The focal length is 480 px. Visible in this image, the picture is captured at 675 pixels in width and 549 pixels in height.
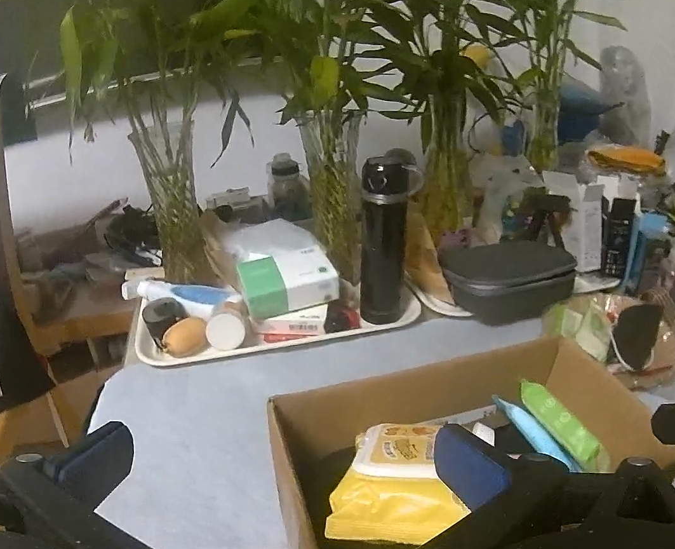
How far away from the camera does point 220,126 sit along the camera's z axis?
3.886 ft

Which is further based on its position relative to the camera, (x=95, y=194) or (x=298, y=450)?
(x=95, y=194)

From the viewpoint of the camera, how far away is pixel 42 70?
932 mm

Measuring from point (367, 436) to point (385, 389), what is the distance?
0.051 meters

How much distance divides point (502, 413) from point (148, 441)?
387 mm

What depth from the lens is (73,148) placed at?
43.14 inches

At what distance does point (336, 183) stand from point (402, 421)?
47.5 cm

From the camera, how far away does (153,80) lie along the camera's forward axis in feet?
1.990

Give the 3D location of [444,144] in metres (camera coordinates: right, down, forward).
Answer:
(0.195, -0.234, 0.812)

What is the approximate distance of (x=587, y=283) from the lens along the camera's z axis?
0.807 meters

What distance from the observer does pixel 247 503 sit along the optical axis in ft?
1.369

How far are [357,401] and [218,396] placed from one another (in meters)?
0.283

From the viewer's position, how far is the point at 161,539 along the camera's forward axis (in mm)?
372

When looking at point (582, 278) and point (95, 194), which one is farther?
point (95, 194)

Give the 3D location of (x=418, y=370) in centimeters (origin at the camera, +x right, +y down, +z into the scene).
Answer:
(6.2, 7.1, 34.7)

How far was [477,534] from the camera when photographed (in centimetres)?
6.7

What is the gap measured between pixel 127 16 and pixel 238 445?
598 mm

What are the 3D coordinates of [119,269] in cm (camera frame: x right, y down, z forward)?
(-44.3, -1.7, 89.2)

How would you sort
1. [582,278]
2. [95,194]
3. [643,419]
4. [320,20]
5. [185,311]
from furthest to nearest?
[95,194], [582,278], [185,311], [320,20], [643,419]

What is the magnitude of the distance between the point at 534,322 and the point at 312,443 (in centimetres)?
48.8

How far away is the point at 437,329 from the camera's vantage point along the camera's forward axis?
68.9 cm

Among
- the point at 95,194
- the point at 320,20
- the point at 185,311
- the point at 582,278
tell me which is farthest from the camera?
the point at 95,194

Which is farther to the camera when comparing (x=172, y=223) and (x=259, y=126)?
(x=259, y=126)
